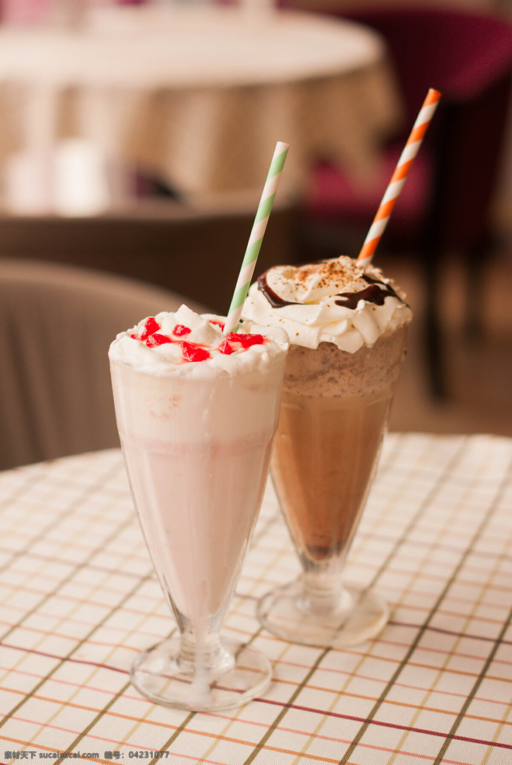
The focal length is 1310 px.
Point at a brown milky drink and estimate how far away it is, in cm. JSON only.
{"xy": [329, 435], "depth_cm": 69.2}
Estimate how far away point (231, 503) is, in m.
0.639
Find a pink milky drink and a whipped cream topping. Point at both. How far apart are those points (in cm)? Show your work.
Pink milky drink: pixel (198, 486), depth ≈ 62.6 cm
Whipped cream topping: pixel (197, 347), depth ≈ 61.9 cm
Difference across the image ≈ 6.7 cm
Depth difference = 62.6 − 61.9 = 0.7 cm
Total distance = √(difference across the image² + depth difference²) = √(6.7² + 0.7²) = 6.7 cm
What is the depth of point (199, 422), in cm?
60.7
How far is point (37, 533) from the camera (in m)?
0.800
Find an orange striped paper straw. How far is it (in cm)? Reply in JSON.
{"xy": [398, 177], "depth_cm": 70.2}
